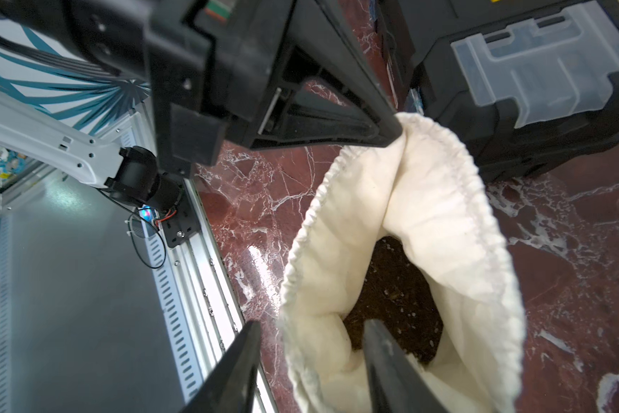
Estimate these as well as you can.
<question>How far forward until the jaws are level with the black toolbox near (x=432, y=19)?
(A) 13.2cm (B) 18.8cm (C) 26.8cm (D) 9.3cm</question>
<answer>C</answer>
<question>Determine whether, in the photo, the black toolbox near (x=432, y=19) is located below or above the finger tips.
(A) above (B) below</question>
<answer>A</answer>
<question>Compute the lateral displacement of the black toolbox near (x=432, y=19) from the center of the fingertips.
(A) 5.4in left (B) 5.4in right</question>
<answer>B</answer>
